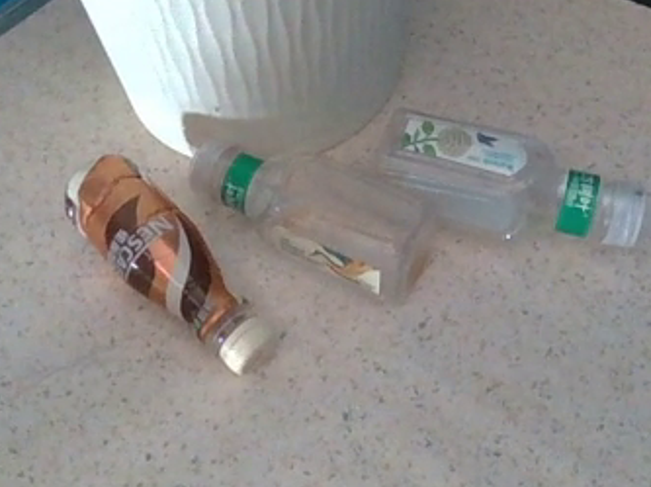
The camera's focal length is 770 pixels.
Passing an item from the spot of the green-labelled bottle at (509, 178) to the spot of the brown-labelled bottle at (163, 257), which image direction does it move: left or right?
left
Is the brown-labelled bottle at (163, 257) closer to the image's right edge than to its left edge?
no
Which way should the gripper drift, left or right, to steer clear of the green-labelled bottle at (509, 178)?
left
